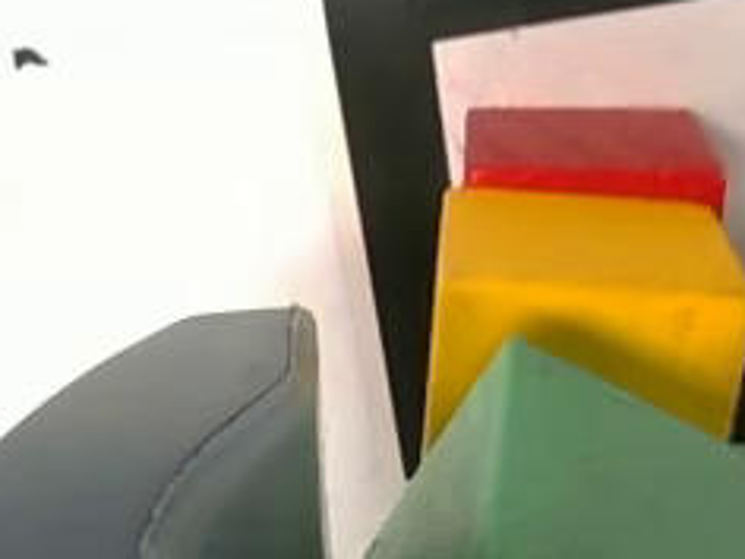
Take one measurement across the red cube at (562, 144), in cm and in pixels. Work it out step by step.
Physical span ≈ 4.3 cm
Edges: (466, 134), (723, 163)
Span in the image = √((723 − 466)² + (163 − 134)²) = 259 px
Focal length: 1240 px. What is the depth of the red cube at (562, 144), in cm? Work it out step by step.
Depth = focal length × physical span / span in the image = 1240 × 4.3 / 259 = 20.6 cm
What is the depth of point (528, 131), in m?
0.210
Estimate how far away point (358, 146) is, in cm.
23.0
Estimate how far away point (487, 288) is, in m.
0.159
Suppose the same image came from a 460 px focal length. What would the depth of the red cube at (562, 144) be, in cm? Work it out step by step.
Depth = focal length × physical span / span in the image = 460 × 4.3 / 259 = 7.6 cm
